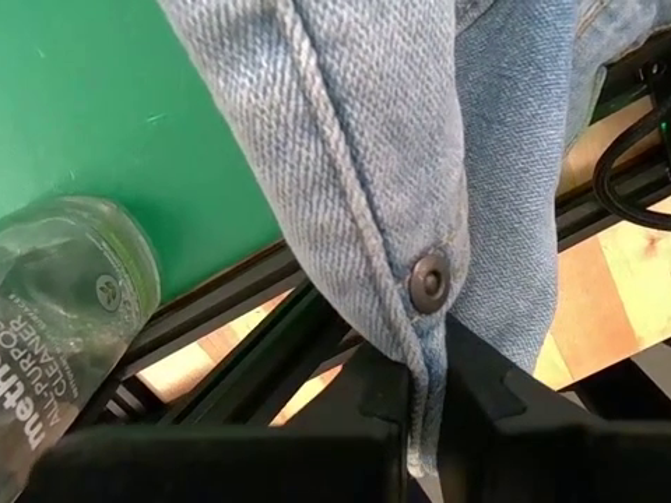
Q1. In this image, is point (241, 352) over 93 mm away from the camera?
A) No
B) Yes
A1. B)

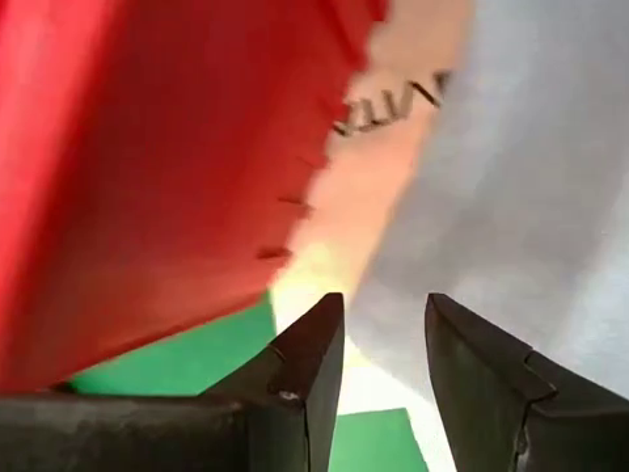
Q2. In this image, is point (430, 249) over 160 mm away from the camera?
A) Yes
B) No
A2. A)

